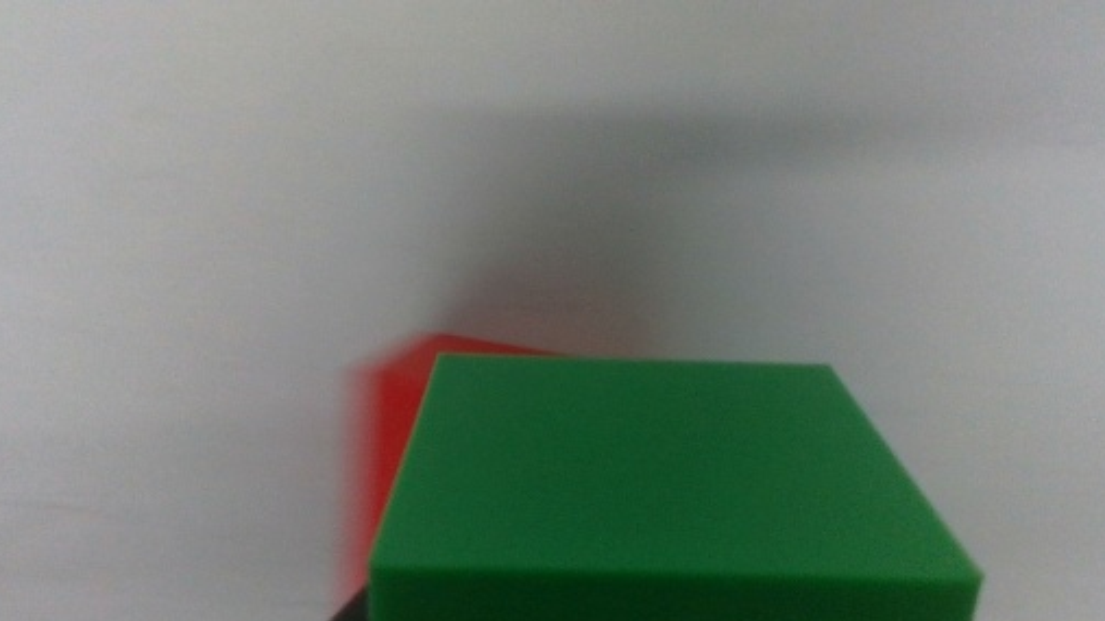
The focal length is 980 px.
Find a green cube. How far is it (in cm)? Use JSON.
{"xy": [668, 569], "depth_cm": 8.3}
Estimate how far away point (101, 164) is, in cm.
20.9
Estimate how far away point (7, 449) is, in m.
0.22
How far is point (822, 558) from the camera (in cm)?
8.4
